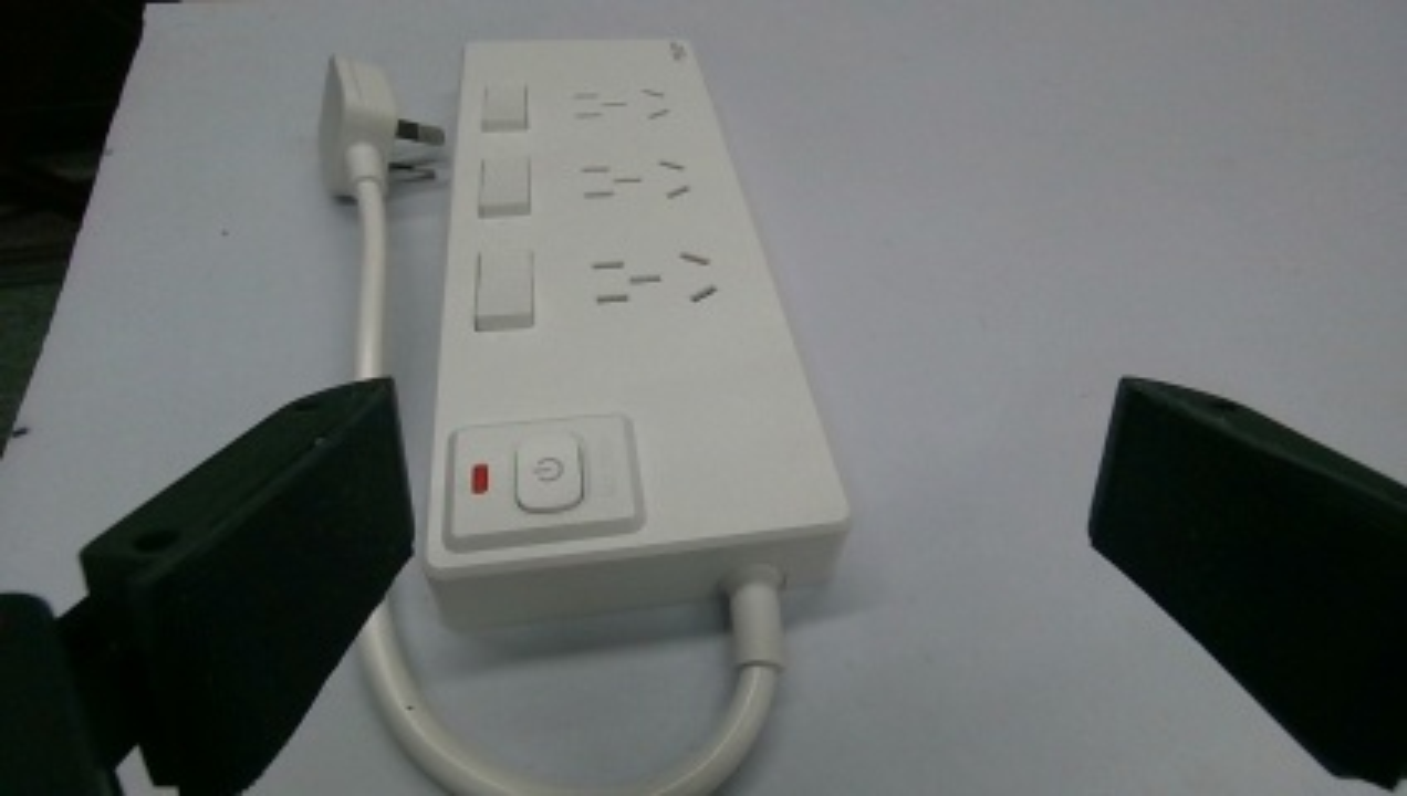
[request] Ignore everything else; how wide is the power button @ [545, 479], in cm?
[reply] approximately 1.3 centimeters
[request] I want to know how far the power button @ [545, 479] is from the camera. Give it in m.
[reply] approximately 0.143 meters
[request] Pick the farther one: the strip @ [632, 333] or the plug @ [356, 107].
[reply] the plug
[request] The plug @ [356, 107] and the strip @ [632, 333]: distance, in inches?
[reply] approximately 4.7 inches
